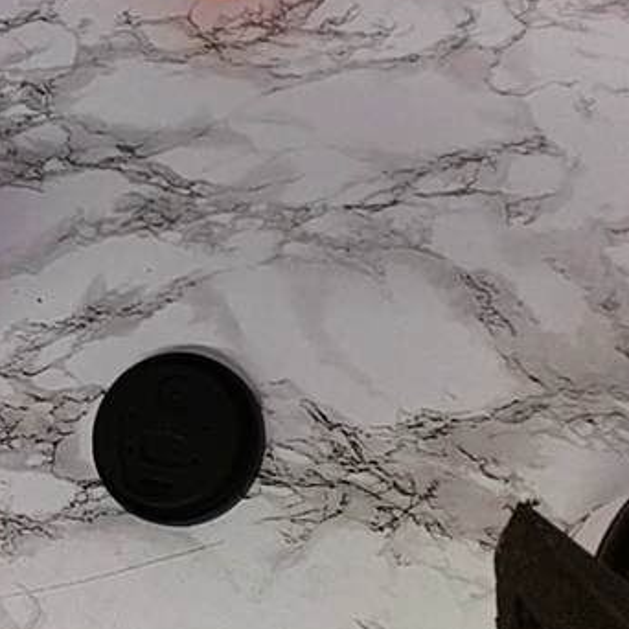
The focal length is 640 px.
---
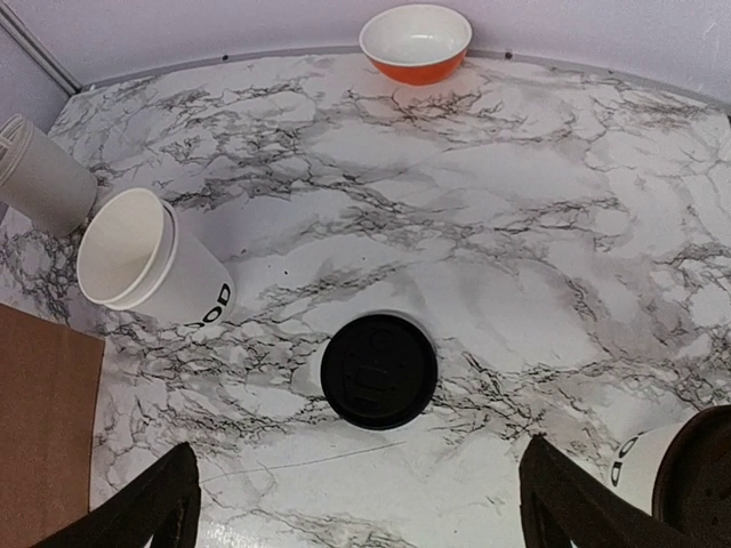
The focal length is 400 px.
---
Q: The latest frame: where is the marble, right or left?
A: right
